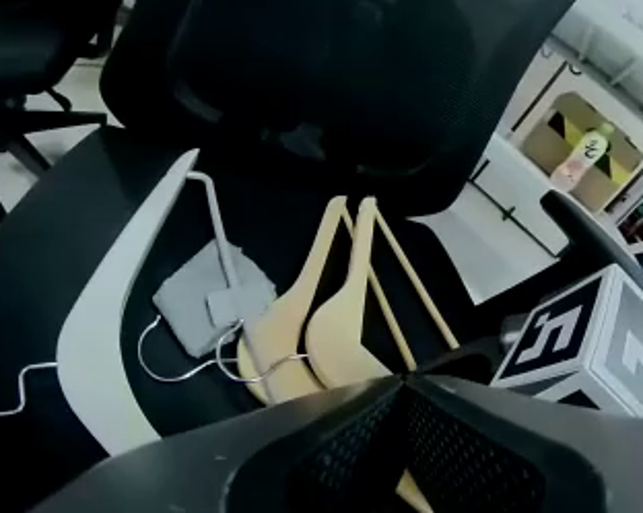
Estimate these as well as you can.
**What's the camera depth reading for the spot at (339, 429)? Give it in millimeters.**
76 mm.

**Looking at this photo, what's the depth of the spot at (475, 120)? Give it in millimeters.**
351 mm.

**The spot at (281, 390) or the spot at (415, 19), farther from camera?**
The spot at (415, 19).

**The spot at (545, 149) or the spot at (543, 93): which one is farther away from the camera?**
The spot at (543, 93).

